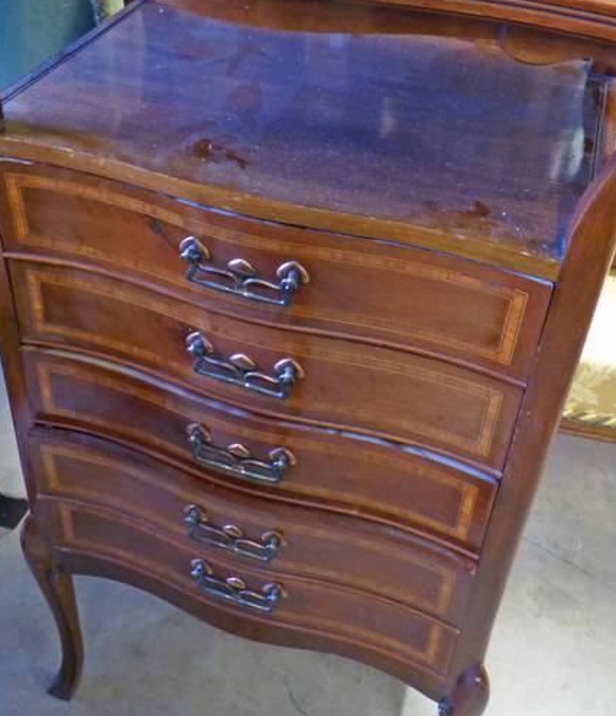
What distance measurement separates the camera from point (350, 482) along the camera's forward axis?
0.80 meters

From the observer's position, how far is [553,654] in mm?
1283

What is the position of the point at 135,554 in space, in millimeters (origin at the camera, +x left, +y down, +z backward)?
(190, 215, -990)

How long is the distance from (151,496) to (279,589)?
0.53 feet

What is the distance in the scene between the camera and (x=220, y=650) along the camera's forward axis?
1.26m

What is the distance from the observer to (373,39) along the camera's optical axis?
869mm

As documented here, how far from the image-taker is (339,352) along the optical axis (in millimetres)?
711

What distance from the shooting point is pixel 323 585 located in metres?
0.90

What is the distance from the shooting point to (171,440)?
0.85 meters

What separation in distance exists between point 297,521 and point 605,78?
0.50 meters

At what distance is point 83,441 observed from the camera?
0.89m

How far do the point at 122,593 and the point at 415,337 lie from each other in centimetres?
81

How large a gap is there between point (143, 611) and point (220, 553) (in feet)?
1.49

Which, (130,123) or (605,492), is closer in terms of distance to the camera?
(130,123)

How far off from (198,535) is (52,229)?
341 mm

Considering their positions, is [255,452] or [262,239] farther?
[255,452]

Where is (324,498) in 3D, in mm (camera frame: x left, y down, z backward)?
(-15, 128, -826)

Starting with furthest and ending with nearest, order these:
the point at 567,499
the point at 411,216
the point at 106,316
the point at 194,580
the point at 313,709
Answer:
the point at 567,499 → the point at 313,709 → the point at 194,580 → the point at 106,316 → the point at 411,216

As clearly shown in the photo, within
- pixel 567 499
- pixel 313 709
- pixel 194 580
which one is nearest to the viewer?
pixel 194 580

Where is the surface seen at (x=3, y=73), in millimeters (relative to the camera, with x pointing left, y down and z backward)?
(434, -406, -1240)

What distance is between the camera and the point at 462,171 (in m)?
0.68

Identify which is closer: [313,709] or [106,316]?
[106,316]

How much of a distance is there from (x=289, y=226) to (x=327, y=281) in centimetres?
5
